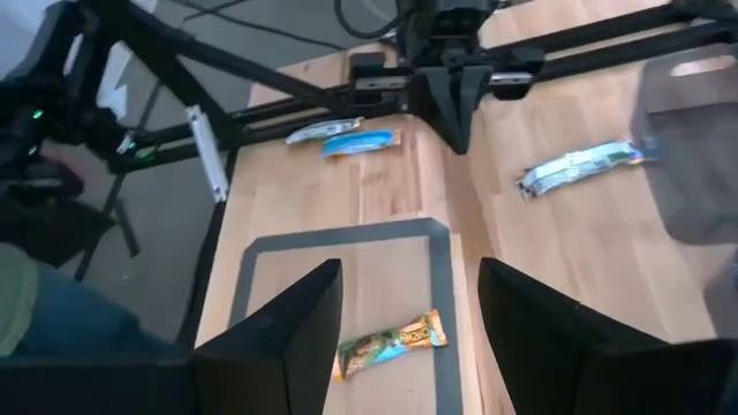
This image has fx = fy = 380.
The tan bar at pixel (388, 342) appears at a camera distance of 0.412 metres.
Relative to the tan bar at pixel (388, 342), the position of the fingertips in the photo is higher.
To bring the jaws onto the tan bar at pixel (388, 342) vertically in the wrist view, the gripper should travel 0.227 metres down.
